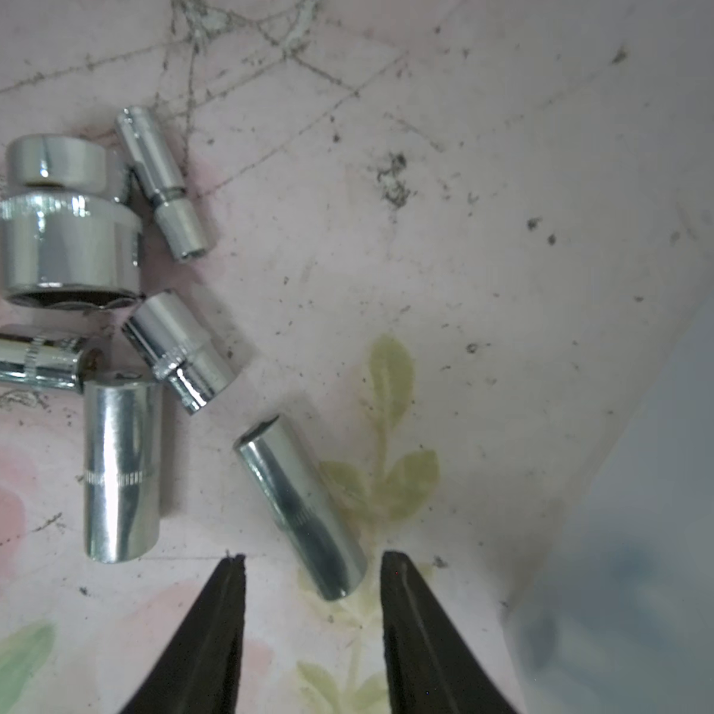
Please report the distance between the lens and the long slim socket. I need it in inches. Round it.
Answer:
4
